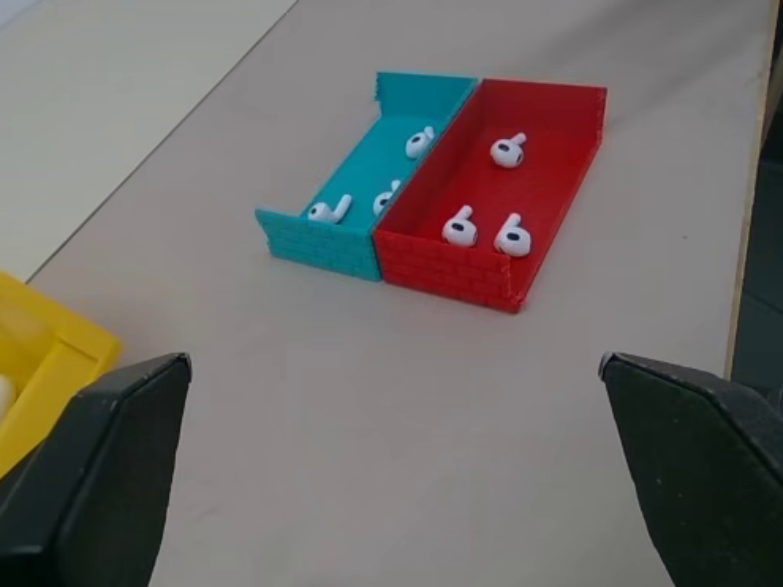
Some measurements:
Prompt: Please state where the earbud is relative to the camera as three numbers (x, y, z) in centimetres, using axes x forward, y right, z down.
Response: 34.8, 9.6, -10.8

